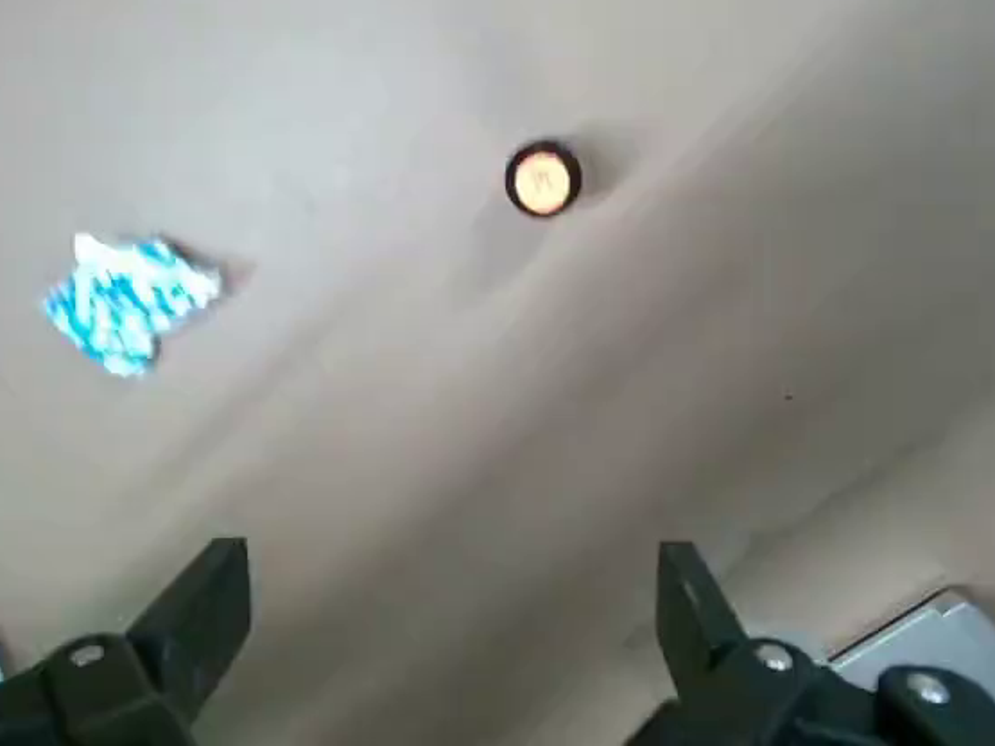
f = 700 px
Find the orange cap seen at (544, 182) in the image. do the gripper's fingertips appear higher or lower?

In the image, the gripper's fingertips appear lower than the orange cap seen at (544, 182).

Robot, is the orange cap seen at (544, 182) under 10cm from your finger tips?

No.

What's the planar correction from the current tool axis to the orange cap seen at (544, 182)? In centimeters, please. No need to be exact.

You'd move 3cm right and 10cm up.

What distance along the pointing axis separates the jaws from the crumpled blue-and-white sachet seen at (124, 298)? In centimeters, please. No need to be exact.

34cm more.

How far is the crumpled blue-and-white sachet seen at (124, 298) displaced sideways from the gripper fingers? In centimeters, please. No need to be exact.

Estimate: 26cm left.

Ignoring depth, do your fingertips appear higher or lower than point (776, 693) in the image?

The fingertips are higher in the image.

